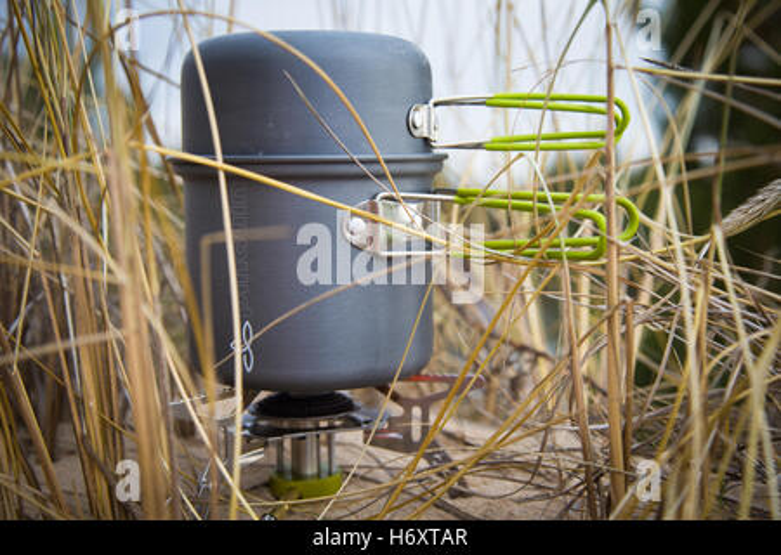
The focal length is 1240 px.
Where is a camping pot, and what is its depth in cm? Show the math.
Position in the image: (342, 170)
Edge pixels: (196, 288), (620, 101)
Size in the image = √((620 - 196)² + (288 - 101)²) = 463 px
Physical size ≈ 22.3 cm
Distance = focal length × physical size / size in the image = 1240 × 22.3 / 463 = 59.7 cm
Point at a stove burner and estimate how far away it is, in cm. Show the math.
Position in the image: (302, 406)
Edge pixels: (250, 408), (354, 404)
Size in the image = √((354 - 250)² + (408 - 404)²) = 104 px
Physical size ≈ 5.5 cm
Distance = focal length × physical size / size in the image = 1240 × 5.5 / 104 = 65.6 cm
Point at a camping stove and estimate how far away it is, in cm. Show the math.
Position in the image: (304, 437)
Edge pixels: (245, 443), (372, 411)
Size in the image = √((372 - 245)² + (443 - 411)²) = 131 px
Physical size ≈ 6.9 cm
Distance = focal length × physical size / size in the image = 1240 × 6.9 / 131 = 65.3 cm
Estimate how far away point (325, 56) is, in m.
0.593
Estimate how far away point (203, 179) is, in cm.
61.1
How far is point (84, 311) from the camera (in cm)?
53.1
